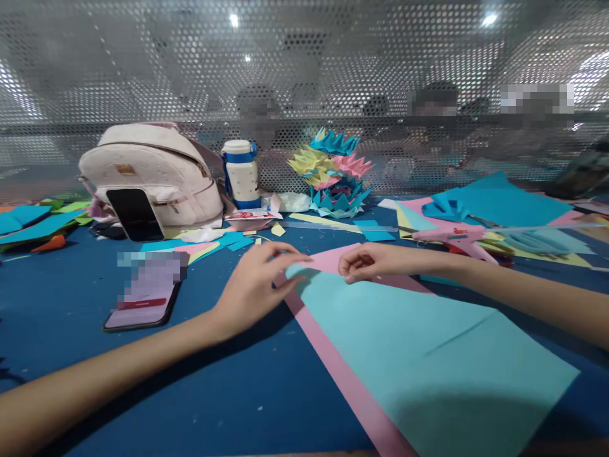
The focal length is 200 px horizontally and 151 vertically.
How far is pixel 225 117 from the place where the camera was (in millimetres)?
2758

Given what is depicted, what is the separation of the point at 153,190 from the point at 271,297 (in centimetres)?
35.7

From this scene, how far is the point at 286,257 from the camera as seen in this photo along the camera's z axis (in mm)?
242

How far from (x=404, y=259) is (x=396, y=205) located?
0.369m

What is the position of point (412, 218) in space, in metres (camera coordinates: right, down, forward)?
(0.265, -0.033, 0.531)

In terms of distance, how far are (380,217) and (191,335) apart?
49.3cm

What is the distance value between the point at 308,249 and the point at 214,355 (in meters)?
0.255

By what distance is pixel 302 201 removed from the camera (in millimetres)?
535

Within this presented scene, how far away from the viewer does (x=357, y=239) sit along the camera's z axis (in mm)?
448

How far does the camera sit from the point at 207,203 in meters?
0.443

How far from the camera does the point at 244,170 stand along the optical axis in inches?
17.44

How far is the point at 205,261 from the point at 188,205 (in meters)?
0.170

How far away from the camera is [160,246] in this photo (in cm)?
37.5

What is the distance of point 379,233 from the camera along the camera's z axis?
1.538 feet

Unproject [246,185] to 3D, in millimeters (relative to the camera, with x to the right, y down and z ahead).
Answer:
(-143, -141, 469)

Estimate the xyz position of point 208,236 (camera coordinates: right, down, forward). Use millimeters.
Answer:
(-209, 22, 405)

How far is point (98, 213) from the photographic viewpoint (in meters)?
0.363

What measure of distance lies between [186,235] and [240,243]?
125 millimetres
